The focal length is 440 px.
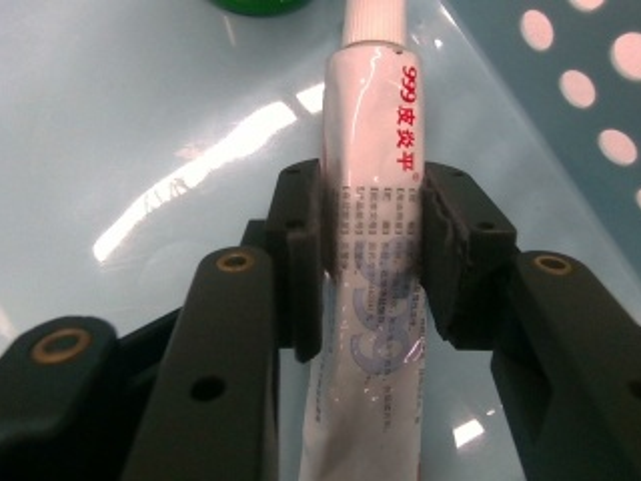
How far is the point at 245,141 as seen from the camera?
10.7 cm

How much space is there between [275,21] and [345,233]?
0.191ft

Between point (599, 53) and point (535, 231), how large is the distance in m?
0.045

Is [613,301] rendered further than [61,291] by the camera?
No

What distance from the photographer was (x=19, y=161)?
107 mm

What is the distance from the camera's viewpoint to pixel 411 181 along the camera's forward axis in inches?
3.48

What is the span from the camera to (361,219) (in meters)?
0.088

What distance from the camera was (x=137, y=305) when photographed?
0.352ft

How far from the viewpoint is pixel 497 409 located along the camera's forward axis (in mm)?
110

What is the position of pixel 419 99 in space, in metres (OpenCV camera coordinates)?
(0.020, -0.029, 0.088)

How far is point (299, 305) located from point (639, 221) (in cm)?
7.9

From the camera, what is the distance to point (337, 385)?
0.298 ft

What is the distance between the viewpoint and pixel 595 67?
7.9 cm

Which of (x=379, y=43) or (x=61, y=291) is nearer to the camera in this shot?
(x=379, y=43)

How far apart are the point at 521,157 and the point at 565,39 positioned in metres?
0.032

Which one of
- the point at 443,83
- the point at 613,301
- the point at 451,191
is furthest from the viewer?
the point at 443,83

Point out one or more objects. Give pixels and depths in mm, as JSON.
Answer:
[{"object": "ointment tube", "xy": [375, 181], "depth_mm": 88}]

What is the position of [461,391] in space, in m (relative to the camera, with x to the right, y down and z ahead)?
(0.036, 0.039, 0.110)
